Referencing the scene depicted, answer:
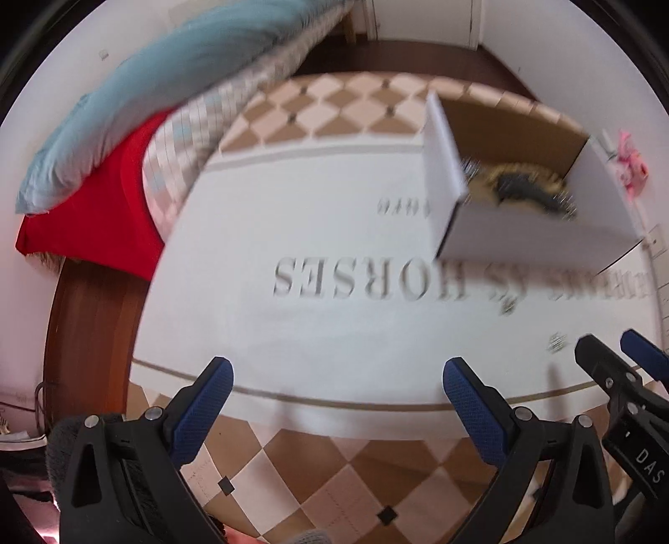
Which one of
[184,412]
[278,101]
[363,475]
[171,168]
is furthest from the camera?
[278,101]

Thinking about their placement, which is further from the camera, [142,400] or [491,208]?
[142,400]

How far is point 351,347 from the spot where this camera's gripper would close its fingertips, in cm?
3.6

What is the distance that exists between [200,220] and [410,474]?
282 millimetres

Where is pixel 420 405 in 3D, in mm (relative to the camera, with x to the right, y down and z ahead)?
(54, 77, 144)

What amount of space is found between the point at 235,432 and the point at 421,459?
0.130m

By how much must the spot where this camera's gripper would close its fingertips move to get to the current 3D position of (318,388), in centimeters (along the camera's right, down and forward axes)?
(-1.1, 3.3, 2.8)

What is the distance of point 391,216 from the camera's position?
19.5cm

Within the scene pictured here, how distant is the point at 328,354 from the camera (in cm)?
16.5

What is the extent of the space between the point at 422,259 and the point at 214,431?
202 mm

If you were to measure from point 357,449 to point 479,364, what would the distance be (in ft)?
0.319

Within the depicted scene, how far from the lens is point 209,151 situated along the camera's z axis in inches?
12.05

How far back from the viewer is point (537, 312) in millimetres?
149

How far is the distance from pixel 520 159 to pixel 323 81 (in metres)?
0.296

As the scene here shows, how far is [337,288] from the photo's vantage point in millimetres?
181

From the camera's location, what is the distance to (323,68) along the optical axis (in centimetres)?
105.4

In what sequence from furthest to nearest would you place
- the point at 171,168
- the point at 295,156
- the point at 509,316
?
1. the point at 171,168
2. the point at 295,156
3. the point at 509,316

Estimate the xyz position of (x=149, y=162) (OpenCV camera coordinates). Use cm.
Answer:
(-26.0, -16.9, 25.7)

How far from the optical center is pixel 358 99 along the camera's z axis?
0.266 metres

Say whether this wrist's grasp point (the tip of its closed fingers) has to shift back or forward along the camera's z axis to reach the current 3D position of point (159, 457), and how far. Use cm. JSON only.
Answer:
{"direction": "back", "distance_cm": 8.6}

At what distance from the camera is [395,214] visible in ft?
0.642

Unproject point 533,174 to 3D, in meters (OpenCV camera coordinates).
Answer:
(0.198, -0.110, 0.183)

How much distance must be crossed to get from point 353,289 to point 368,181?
0.101 metres

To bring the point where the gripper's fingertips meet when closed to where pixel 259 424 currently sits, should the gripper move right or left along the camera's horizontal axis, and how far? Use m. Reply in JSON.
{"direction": "left", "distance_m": 0.053}

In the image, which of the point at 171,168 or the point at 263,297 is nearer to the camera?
the point at 263,297

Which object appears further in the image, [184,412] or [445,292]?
[445,292]

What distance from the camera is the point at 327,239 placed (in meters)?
0.196
